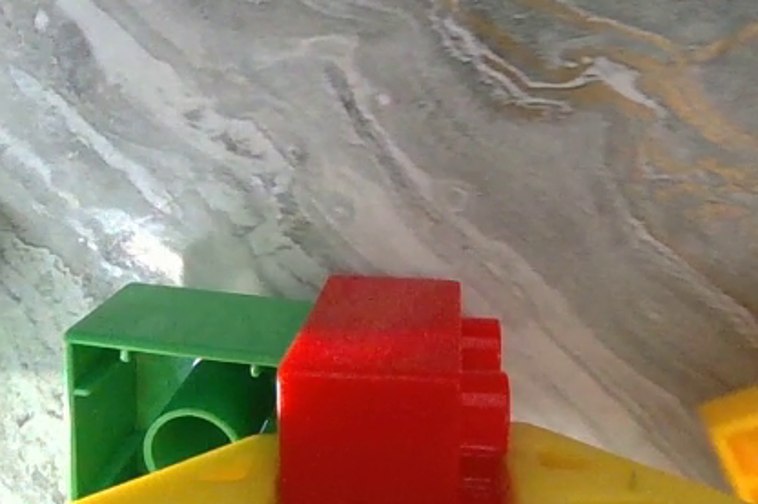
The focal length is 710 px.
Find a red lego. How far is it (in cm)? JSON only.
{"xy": [392, 384], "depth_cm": 7.4}
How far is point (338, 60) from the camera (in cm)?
10.0
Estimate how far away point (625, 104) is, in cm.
9.5
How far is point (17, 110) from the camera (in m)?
0.110
